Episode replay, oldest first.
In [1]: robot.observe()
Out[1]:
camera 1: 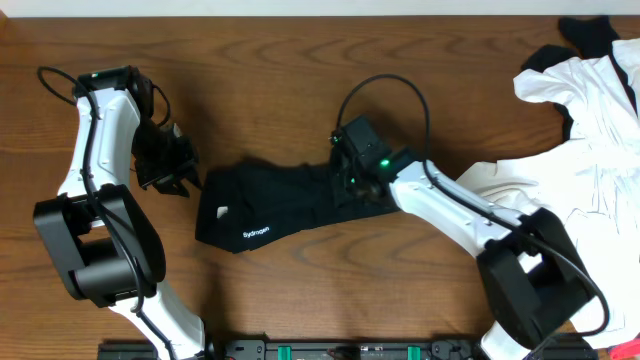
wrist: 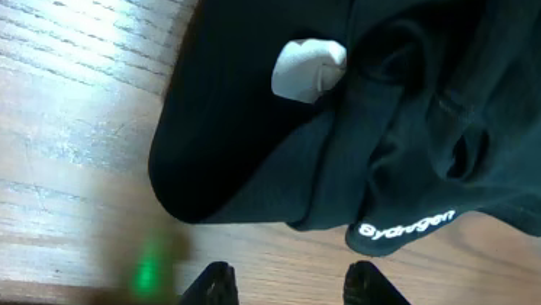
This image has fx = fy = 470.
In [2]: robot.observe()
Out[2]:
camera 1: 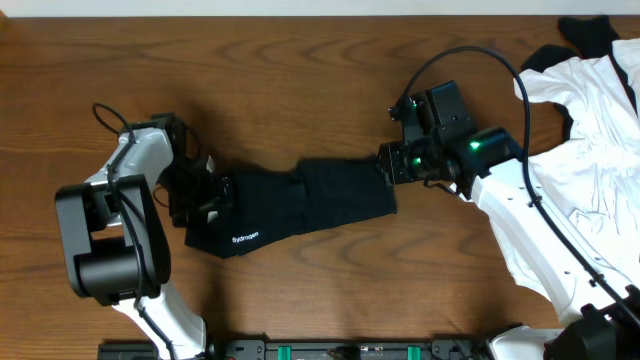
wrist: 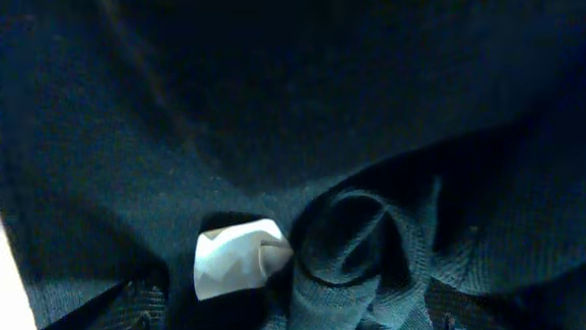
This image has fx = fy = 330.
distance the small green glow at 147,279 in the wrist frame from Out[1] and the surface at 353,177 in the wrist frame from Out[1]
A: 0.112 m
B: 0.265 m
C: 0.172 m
C
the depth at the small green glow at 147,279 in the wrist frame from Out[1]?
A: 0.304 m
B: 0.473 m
A
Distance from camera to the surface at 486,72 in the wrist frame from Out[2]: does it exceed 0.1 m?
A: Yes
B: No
B
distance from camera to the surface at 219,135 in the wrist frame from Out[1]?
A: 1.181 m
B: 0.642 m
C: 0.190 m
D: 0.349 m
C
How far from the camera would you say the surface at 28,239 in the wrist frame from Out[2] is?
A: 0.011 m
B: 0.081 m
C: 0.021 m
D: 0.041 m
B
